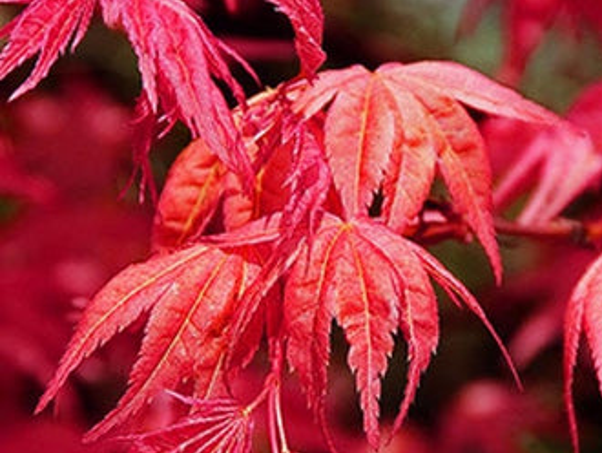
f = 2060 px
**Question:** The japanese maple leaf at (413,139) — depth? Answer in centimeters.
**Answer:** It's about 41.1 centimeters away.

